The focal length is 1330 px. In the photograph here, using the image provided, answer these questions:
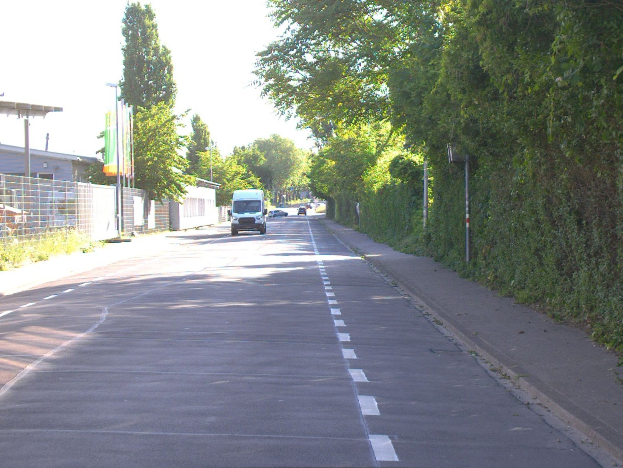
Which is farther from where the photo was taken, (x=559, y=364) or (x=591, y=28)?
(x=559, y=364)

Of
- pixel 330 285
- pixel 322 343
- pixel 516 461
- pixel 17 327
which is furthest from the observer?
pixel 330 285

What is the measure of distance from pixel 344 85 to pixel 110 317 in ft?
57.1

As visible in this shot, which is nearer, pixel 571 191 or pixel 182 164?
pixel 571 191

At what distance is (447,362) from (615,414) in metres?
3.61

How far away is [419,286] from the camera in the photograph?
2520 cm

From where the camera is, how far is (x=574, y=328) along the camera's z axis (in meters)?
15.8

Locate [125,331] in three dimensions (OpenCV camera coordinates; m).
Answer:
(-2.16, 1.12, 15.49)

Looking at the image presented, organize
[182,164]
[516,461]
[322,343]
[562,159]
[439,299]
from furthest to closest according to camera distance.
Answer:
[182,164] → [439,299] → [562,159] → [322,343] → [516,461]

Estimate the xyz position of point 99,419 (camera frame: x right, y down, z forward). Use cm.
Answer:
(-145, 125, 910)

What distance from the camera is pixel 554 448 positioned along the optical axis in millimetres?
8520

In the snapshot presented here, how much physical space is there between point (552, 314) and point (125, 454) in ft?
34.4

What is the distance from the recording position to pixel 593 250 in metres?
16.9

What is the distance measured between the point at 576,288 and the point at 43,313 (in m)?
7.39

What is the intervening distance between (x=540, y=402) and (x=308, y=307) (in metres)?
8.59

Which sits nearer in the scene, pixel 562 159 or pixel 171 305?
pixel 562 159

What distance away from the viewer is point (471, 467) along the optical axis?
25.3 feet

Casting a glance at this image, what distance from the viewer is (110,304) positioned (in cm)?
1941

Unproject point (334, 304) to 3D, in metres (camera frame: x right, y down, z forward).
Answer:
(0.35, 1.03, 19.80)

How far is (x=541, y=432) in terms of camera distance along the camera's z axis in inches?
357

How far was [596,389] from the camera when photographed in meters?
10.9

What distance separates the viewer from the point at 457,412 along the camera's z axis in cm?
976

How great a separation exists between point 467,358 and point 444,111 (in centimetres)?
1206
